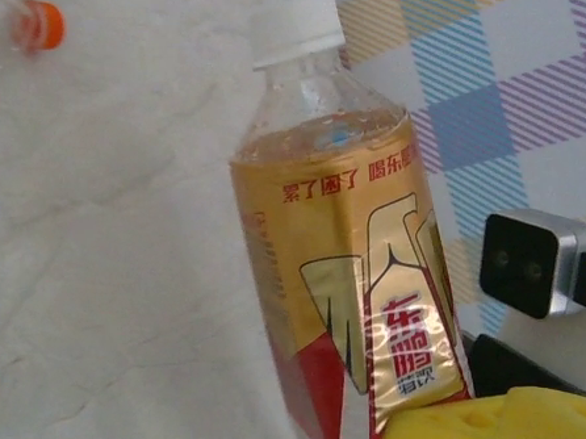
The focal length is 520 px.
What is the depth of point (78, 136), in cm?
36.6
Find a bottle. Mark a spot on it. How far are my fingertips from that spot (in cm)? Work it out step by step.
Where the fingertips would meet: at (239, 416), depth ≈ 9.3 cm
Bottle: at (329, 121), depth ≈ 16.1 cm
Ahead = object depth - fingertip depth = 16.1 - 9.3 = 6.8 cm
Right of the fingertips ≈ 2.8 cm
Down from the fingertips ≈ -6.6 cm
Distance = sqrt(ahead^2 + right^2 + down^2) = sqrt(6.8^2 + 2.8^2 + (-6.6)^2) = 9.9 cm
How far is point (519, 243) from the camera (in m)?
0.228
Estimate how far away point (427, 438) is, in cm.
17.5
